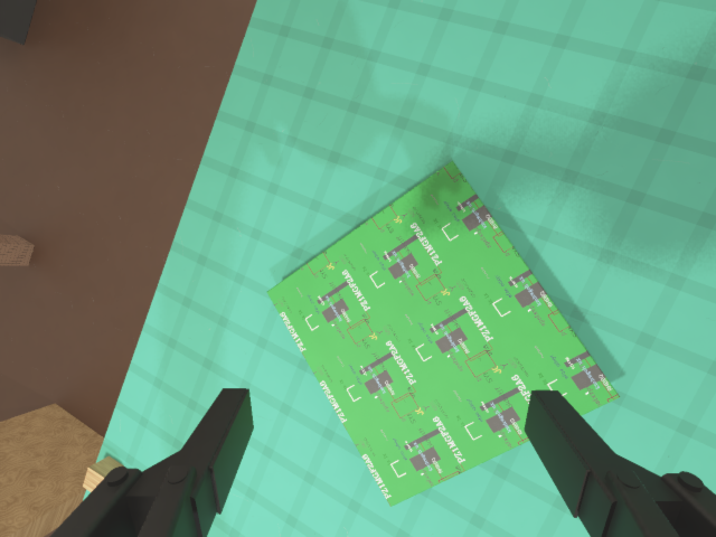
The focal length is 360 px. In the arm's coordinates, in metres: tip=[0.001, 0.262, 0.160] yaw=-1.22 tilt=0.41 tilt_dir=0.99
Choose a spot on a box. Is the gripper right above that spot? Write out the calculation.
Box: pixel (433, 337)
Spot straight below the gripper: (422, 337)
Offset right in the picture: about 0.008 m
Offset up in the picture: about 0.000 m
Picture right, in the arm's axes = (cos(yaw), sin(yaw)) = (cos(-1.22), sin(-1.22)) = (0.344, -0.939)
Picture up, in the arm's axes = (-sin(yaw), cos(yaw)) = (0.939, 0.344)
Move = offset right * picture right + offset up * picture up = 0.008 * (0.344, -0.939) + 0.000 * (0.939, 0.344) = (0.003, -0.008) m
New position = tip + move = (0.001, 0.262) + (0.003, -0.008) = (0.004, 0.254) m
Length of the move = sqrt(0.003^2 + (-0.008)^2) = 0.009 m
Lined up (within 0.02 m)? 0.009 < 0.02, so yes
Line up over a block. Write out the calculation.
Block: pixel (99, 472)
Spot straight below the gripper: (422, 337)
Offset right in the picture: about -0.305 m
Offset up in the picture: about -0.146 m
Picture right, in the arm's axes = (cos(yaw), sin(yaw)) = (cos(-1.22), sin(-1.22)) = (0.344, -0.939)
Picture up, in the arm's axes = (-sin(yaw), cos(yaw)) = (0.939, 0.344)
Move = offset right * picture right + offset up * picture up = -0.305 * (0.344, -0.939) + (-0.146) * (0.939, 0.344) = (-0.242, 0.236) m
New position = tip + move = (0.001, 0.262) + (-0.242, 0.236) = (-0.241, 0.498) m
Length of the move = sqrt((-0.242)^2 + 0.236^2) = 0.338 m
Lined up before the move (within 0.02 m)? 0.338 >= 0.02, so no
